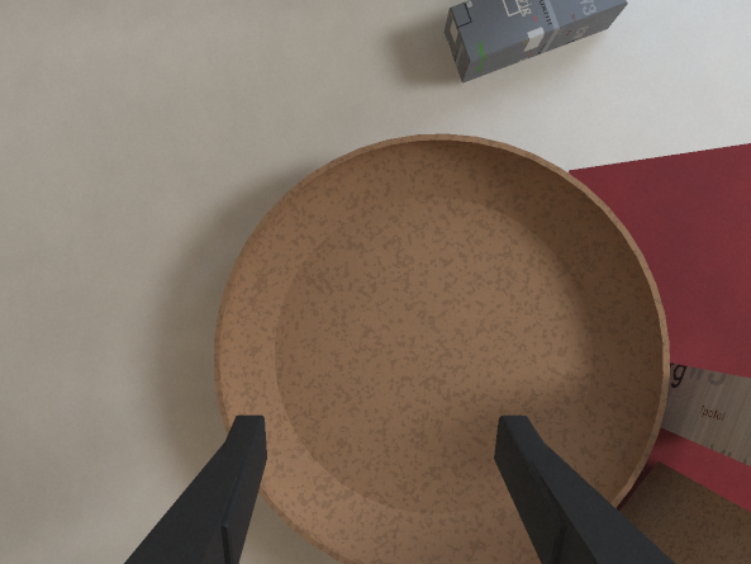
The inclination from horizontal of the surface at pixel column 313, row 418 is 0 degrees.
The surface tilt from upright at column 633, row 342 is 52 degrees.
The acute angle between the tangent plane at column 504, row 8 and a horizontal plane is 0 degrees.
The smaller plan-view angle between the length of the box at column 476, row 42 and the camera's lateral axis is 19 degrees.
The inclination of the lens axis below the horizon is 87 degrees.
